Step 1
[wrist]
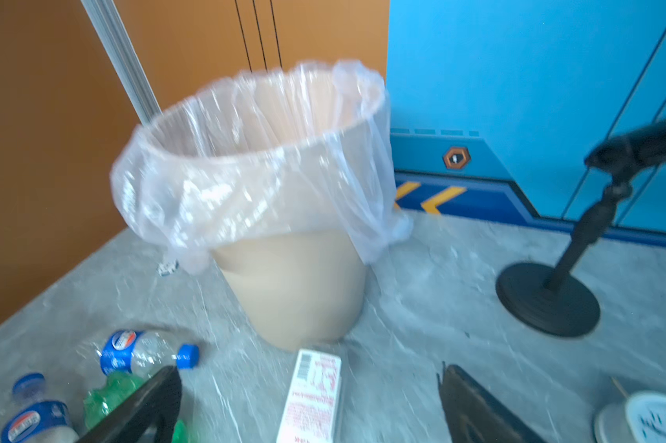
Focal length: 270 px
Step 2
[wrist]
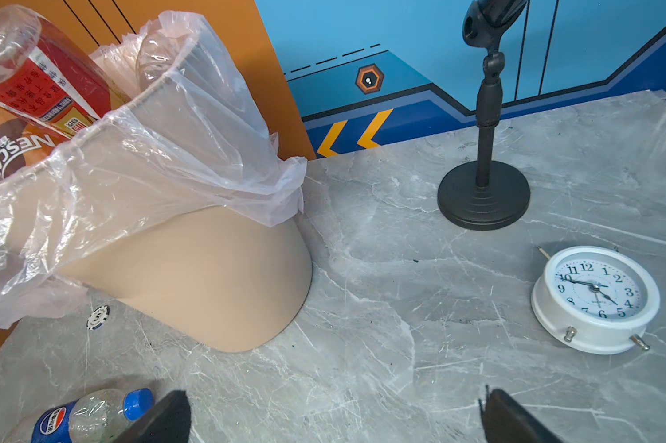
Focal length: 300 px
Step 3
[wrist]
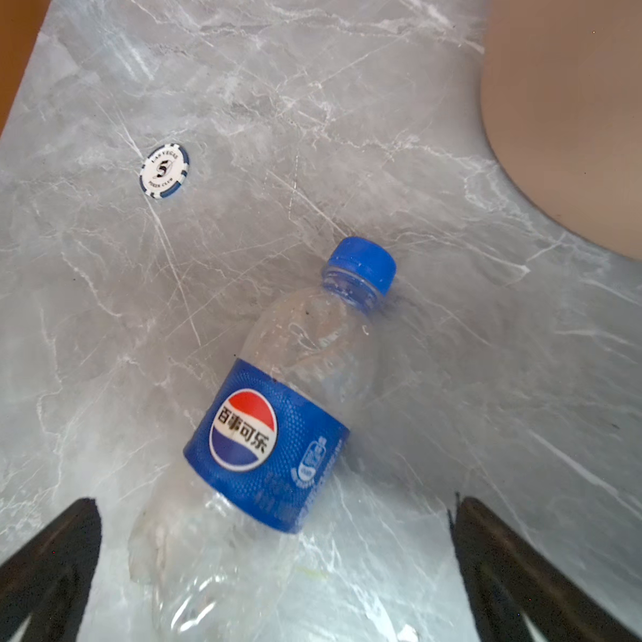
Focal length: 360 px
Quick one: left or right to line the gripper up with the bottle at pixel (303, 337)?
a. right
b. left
a
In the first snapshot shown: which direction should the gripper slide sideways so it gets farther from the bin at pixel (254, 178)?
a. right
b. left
a
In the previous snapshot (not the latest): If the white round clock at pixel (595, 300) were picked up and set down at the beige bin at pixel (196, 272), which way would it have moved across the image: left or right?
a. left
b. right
a
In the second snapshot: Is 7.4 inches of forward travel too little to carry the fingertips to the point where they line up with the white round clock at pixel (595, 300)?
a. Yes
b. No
b
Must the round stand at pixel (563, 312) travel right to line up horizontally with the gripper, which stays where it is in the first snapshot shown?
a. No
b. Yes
a
